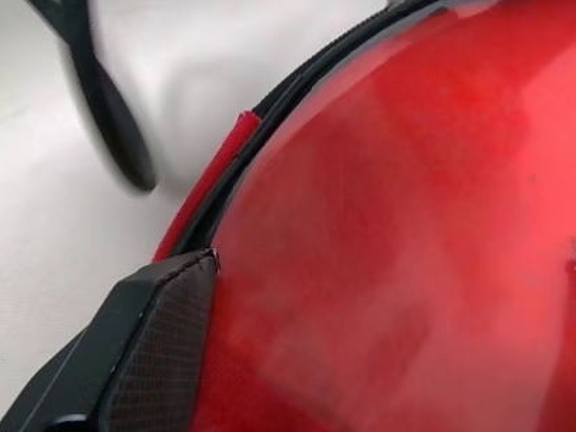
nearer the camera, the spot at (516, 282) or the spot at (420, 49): the spot at (516, 282)
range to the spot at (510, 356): 9.1cm
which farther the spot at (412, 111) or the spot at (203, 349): the spot at (412, 111)
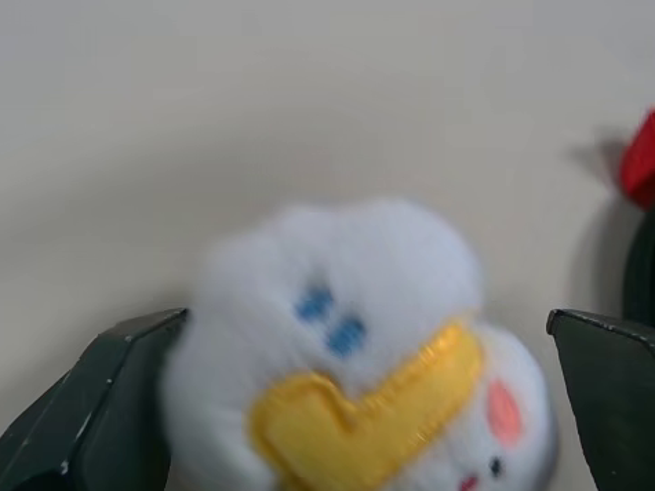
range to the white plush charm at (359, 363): 7.7cm
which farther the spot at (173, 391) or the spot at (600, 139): the spot at (600, 139)
